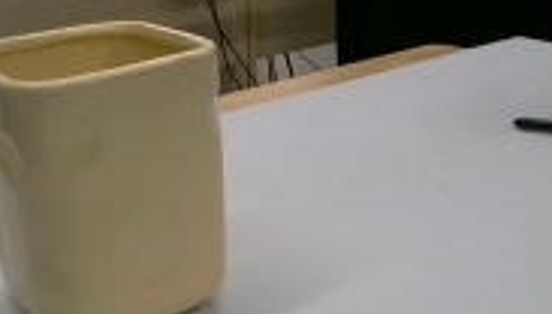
Input: Pixel (43, 116) closer than 12 centimetres to the lens?
Output: No.
Input: I'd like the distance from the camera to pixel (158, 170). A rough figure will do. Write numbers in words.
Output: Twenty-three centimetres.
Input: Which of these two is further from the camera: pixel (285, 233), pixel (158, 4)?
Output: Pixel (158, 4).
Input: Give me the range from the camera to pixel (263, 294). A rough figure will do. Write numbers in words.
Output: Twenty-eight centimetres.
